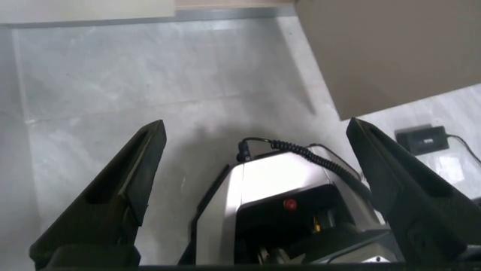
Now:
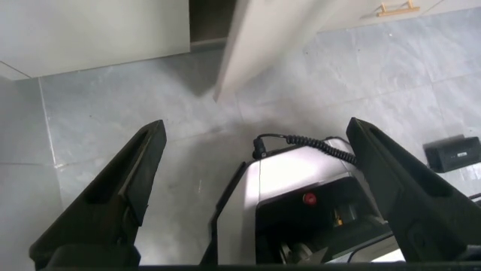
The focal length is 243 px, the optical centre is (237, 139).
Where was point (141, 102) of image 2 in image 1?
[122, 65]
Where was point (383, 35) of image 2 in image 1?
hidden
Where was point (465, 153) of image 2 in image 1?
[431, 140]
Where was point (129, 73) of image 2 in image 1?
[111, 35]
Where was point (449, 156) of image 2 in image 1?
[417, 141]
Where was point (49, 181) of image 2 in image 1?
[19, 135]
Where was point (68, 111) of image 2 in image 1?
[44, 67]
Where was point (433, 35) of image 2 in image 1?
hidden
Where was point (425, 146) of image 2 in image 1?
[396, 131]
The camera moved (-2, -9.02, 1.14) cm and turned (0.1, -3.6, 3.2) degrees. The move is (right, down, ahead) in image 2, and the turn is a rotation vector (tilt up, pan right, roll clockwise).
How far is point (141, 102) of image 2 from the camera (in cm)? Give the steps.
Match in image 1: (122, 65)
Lens distortion: small
With the camera's turn undone = (122, 65) rotated by (-0.1, 3.6, -3.2) degrees = (136, 73)
Parallax in y = 73 - 102 = -29 px
Pixels from centre = 73 - 139 = -66 px
Depth = (focal length · move down - pixels from centre · move ahead) / parallax = (243 · (-9.02) - (-66) · 1.14) / (-29) = (-2191.86 - (-75.24)) / (-29) = -2116.62 / (-29) = 73.0 cm
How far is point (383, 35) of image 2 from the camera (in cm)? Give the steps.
Match in image 1: hidden, so can't triangulate
Depth by eye ≈ 95.5 cm
